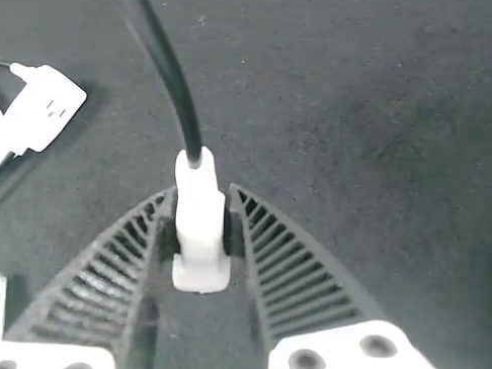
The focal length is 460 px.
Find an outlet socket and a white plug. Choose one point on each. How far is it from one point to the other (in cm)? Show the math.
Outlet socket: at (47, 106), depth ≈ 28.1 cm
White plug: at (198, 244), depth ≈ 12.1 cm
Difference across the image ≈ 11.5 cm
Depth difference = 28.1 - 12.1 = 16.0 cm
Straight-line distance = sqrt(difference across the image^2 + depth difference^2) = sqrt(11.5^2 + 16.0^2) = 19.7 cm
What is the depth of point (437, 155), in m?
0.217
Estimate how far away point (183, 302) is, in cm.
22.7
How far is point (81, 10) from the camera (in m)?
0.330
